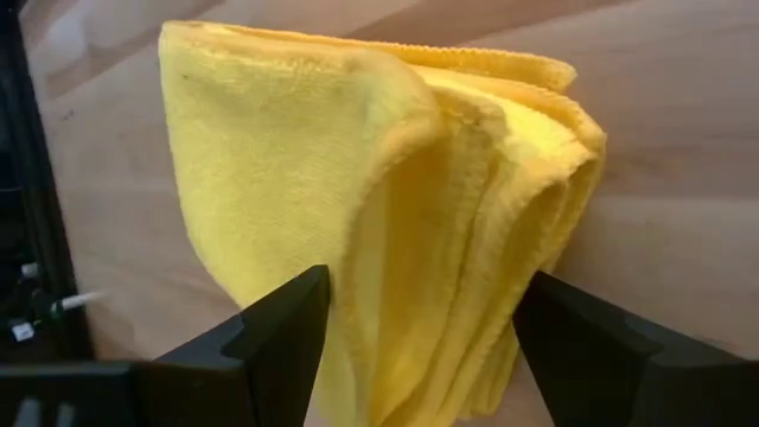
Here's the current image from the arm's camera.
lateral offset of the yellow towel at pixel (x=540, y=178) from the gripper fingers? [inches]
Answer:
right by 0.8 inches
